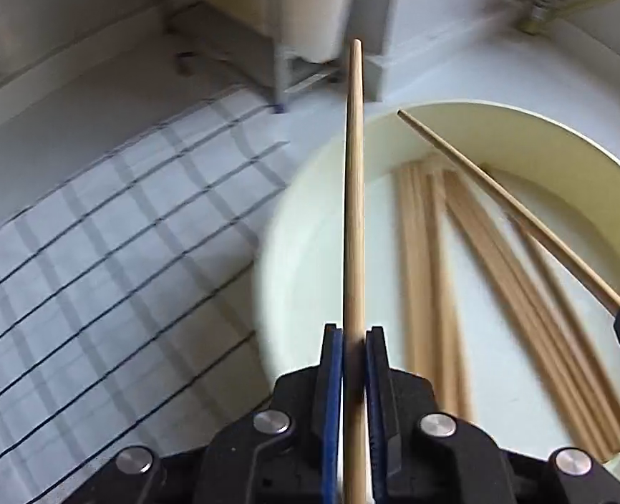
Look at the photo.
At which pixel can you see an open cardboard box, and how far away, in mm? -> not found
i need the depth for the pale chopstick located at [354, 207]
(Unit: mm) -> 144 mm
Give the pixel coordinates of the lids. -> can't see any lids
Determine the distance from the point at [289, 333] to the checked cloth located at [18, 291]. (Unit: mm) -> 217 mm
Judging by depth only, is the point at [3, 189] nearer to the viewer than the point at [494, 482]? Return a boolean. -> false
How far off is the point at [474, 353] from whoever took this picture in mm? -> 249 mm
